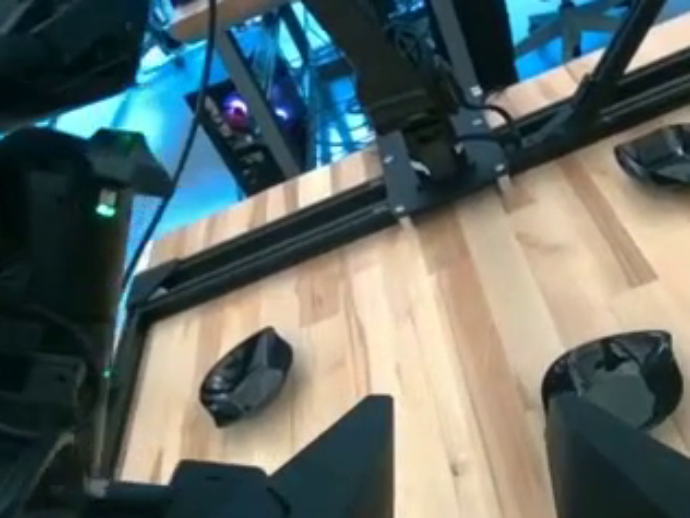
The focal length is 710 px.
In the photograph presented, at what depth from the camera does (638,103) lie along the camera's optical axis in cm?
68.7

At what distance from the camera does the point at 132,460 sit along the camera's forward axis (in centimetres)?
63.7

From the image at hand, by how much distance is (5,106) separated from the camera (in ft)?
0.770

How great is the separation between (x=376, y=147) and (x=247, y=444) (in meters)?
0.431

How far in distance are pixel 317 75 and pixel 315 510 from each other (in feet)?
9.832

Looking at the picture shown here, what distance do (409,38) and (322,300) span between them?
0.255 metres

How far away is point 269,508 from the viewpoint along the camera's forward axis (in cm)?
6.9

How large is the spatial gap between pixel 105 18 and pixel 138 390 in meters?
0.524

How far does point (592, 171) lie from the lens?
0.664m

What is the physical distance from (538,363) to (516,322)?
0.051 m

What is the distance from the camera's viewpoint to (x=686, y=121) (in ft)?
2.161

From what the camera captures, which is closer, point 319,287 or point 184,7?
point 319,287

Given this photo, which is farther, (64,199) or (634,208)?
(634,208)

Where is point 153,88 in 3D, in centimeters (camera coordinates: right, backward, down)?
(-109.8, -432.1, -98.5)

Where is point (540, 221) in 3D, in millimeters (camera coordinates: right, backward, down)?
(181, -642, -34)

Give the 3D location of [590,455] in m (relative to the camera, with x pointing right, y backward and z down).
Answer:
(0.030, -0.083, 0.024)

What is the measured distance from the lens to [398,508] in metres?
0.472

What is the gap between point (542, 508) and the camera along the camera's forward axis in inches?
16.66

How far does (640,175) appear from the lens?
0.605 metres

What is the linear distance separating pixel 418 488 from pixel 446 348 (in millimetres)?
130

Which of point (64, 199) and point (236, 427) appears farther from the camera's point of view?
point (236, 427)

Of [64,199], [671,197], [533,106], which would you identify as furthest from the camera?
[533,106]

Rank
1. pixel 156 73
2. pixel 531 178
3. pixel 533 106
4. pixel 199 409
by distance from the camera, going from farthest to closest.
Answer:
pixel 156 73, pixel 533 106, pixel 531 178, pixel 199 409
